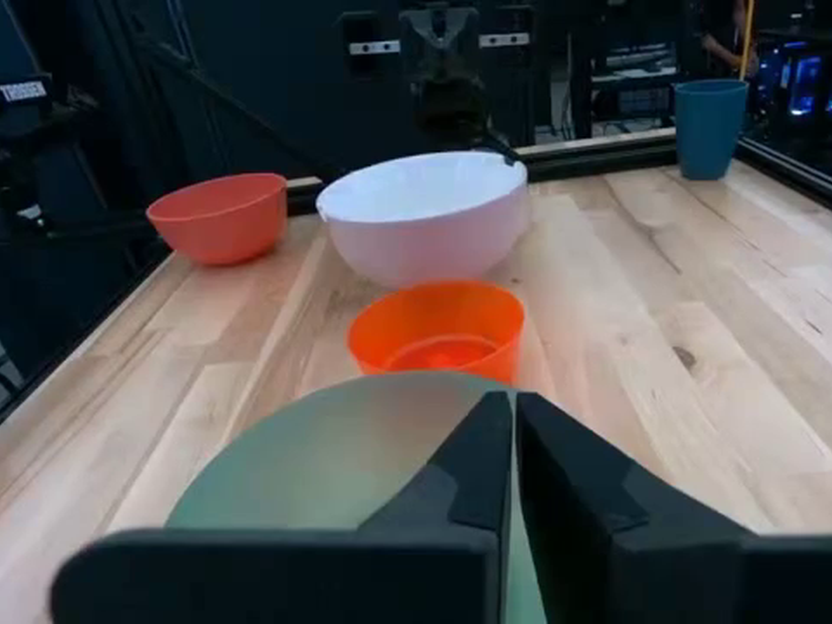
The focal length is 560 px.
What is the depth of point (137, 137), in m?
0.69
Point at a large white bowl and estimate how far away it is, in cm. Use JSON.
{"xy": [406, 200], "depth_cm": 54.6}
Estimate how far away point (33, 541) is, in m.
0.31
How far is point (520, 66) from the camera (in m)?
0.54
